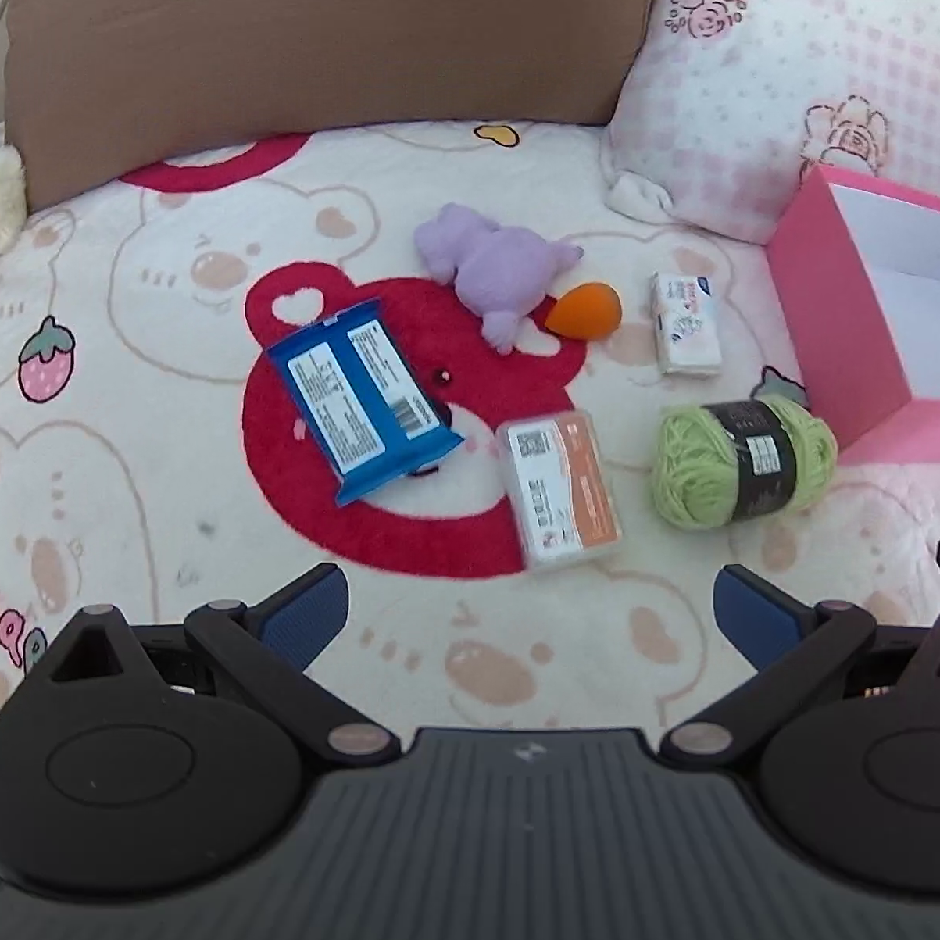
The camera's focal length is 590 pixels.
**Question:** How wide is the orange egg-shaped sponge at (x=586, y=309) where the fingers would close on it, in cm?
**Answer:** Around 5.1 centimetres

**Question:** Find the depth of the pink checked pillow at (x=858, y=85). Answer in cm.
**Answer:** Around 38.4 centimetres

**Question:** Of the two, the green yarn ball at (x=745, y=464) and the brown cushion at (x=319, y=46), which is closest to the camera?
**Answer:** The green yarn ball

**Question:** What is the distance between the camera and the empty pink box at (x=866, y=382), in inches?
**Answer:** Around 13.3 inches

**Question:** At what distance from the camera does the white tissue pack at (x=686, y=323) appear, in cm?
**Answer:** Around 41.0 centimetres

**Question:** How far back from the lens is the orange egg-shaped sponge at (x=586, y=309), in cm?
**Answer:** Around 39.6 centimetres

